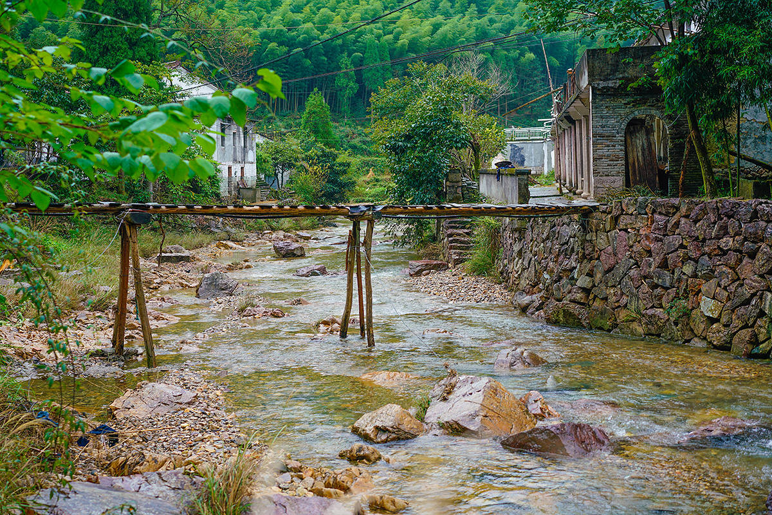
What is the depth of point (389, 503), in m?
5.137
